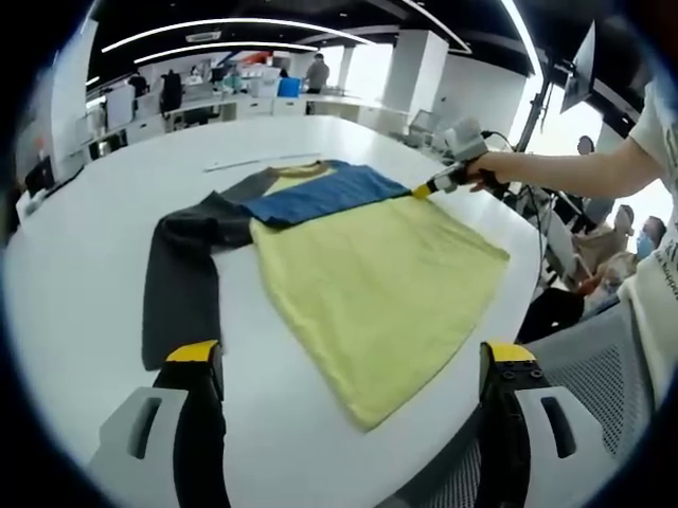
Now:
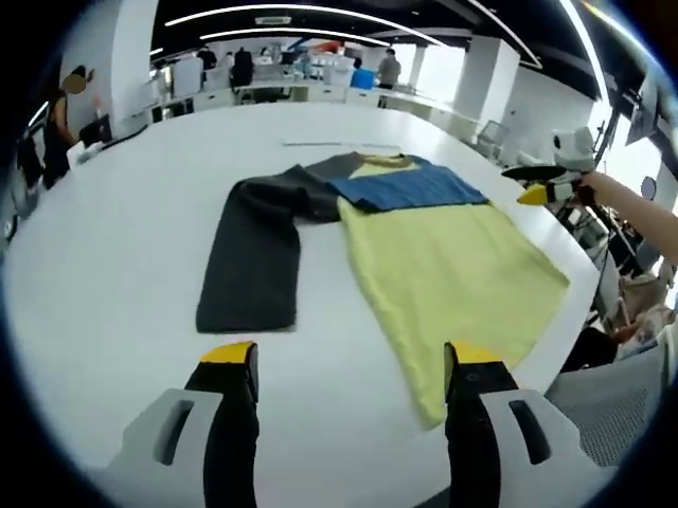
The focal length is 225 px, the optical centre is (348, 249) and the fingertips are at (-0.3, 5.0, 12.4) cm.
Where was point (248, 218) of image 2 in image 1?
[170, 254]
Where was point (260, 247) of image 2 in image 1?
[183, 281]
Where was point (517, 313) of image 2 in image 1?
[449, 300]
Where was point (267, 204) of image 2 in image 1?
[184, 238]
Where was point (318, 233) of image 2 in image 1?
[234, 258]
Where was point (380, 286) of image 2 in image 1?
[294, 301]
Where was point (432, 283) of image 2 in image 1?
[348, 288]
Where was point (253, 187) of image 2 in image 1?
[171, 224]
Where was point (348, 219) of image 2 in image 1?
[259, 239]
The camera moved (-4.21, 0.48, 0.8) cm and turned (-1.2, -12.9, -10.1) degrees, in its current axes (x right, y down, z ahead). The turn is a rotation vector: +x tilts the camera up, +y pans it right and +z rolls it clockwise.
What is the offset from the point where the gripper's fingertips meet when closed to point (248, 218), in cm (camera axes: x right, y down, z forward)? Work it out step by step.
Same point in image 1: (170, 254)
Lens distortion: too large to triangulate
Depth by eye ~ 24.4 cm
Right of the camera ~ -11.8 cm
Down from the camera ~ -3.7 cm
Offset = (right, down, depth) - fingertips = (-11.8, -3.7, 24.4) - (-0.3, 5.0, 12.4) = (-11.5, -8.7, 12.0) cm
Between the fingers? no
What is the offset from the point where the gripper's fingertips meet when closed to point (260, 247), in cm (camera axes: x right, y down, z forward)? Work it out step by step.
Same point in image 1: (183, 281)
Lens distortion: too large to triangulate
Depth by eye ~ 22.0 cm
Right of the camera ~ -9.2 cm
Down from the camera ~ -0.3 cm
Offset = (right, down, depth) - fingertips = (-9.2, -0.3, 22.0) - (-0.3, 5.0, 12.4) = (-8.9, -5.3, 9.6) cm
Between the fingers? no
